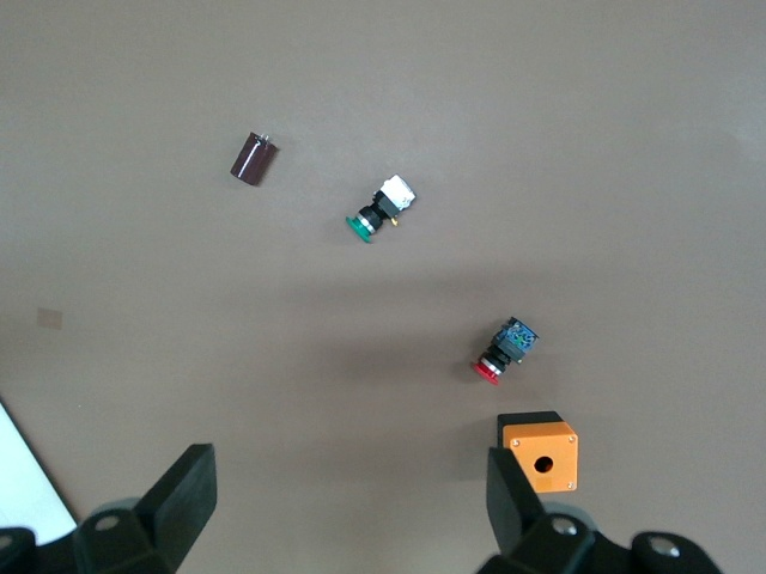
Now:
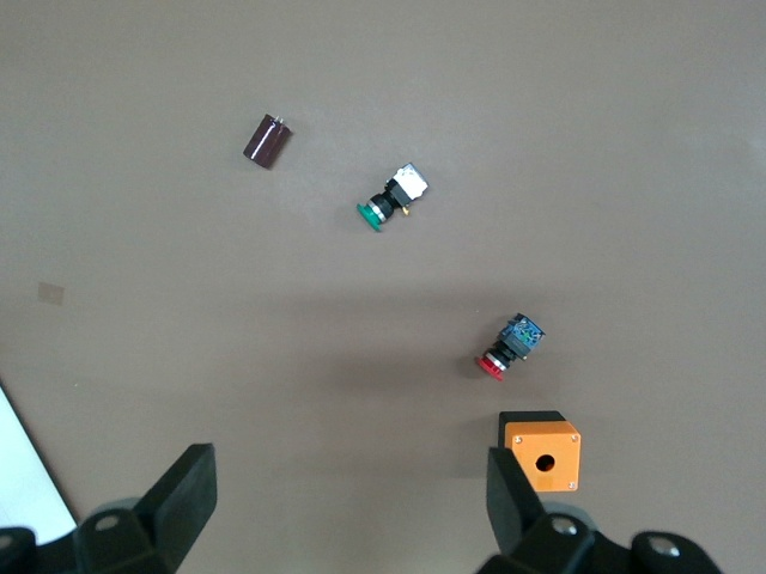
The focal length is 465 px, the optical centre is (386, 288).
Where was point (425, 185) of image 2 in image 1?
[412, 196]
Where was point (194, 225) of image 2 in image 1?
[186, 245]
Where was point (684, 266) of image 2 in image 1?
[675, 262]
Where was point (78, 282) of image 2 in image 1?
[75, 306]
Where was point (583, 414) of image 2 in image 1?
[580, 414]
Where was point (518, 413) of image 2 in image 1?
[516, 415]
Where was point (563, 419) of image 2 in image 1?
[560, 419]
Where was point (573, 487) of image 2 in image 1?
[572, 487]
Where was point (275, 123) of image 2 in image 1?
[261, 141]
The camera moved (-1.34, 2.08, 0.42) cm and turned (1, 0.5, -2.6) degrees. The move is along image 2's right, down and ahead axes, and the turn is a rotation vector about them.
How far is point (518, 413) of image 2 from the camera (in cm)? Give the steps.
Match in image 1: (516, 415)
Lens distortion: small
Corrected for the turn = (516, 415) rotated by (-1, -0.5, 2.6) degrees = (506, 429)
Disparity in y = 429 - 413 = 16 px
Pixels from centre = 429 - 288 = 141 px
Depth = (focal length · move down - pixels from centre · move ahead) / disparity = (465 · 2.08 - 141 · 0.42) / 16 = (967.2 - 59.22) / 16 = 907.98 / 16 = 56.7 cm
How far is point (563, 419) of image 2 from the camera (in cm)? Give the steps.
Match in image 1: (560, 419)
Lens distortion: small
Corrected for the turn = (560, 419) rotated by (-1, -0.5, 2.6) degrees = (550, 435)
Disparity in y = 435 - 419 = 16 px
Pixels from centre = 435 - 288 = 147 px
Depth = (focal length · move down - pixels from centre · move ahead) / disparity = (465 · 2.08 - 147 · 0.42) / 16 = (967.2 - 61.74) / 16 = 905.46 / 16 = 56.6 cm
